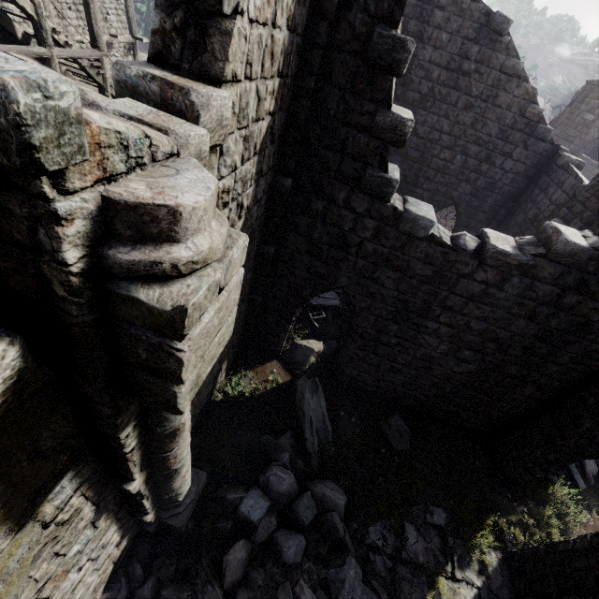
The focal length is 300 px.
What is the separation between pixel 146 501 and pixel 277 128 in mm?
6079

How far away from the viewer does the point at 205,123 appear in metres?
2.47

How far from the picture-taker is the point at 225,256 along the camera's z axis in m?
2.08

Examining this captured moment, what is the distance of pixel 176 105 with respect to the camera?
235 centimetres

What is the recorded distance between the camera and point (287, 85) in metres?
4.59

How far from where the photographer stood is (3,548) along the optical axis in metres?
2.21

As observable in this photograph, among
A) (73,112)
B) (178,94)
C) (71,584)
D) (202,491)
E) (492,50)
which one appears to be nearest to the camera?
(73,112)

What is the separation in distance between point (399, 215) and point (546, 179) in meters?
10.5

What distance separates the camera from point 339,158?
5734 mm

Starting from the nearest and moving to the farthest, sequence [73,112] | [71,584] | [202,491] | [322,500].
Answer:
1. [73,112]
2. [71,584]
3. [202,491]
4. [322,500]

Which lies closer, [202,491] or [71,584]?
[71,584]

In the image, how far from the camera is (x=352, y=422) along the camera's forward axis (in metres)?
9.35

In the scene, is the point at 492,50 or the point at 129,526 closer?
the point at 129,526

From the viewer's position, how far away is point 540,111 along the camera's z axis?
455 inches

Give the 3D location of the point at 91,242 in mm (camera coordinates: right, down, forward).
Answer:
(-1040, -283, 1495)

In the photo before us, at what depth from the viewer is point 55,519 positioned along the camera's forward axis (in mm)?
2758

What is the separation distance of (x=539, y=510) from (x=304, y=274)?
30.9 feet

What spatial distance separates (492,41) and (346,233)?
34.8ft

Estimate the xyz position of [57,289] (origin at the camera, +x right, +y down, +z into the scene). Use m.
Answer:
(-1.23, -0.05, 1.52)

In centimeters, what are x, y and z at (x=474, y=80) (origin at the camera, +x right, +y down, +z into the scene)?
(668, -840, 1146)

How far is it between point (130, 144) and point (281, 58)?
3.42 meters

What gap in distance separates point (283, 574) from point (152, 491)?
11.3 feet

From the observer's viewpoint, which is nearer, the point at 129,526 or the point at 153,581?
the point at 129,526
